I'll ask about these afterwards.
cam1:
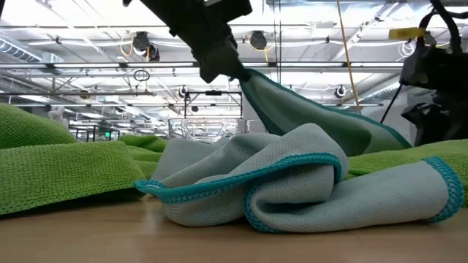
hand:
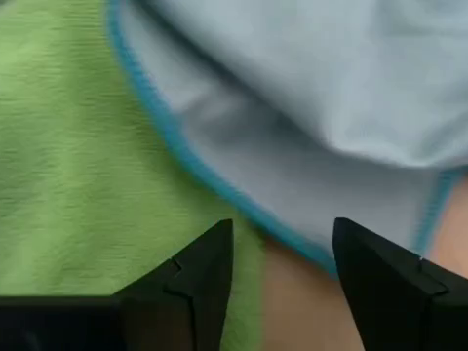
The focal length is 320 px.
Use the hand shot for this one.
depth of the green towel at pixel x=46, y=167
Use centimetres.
10.1 cm.
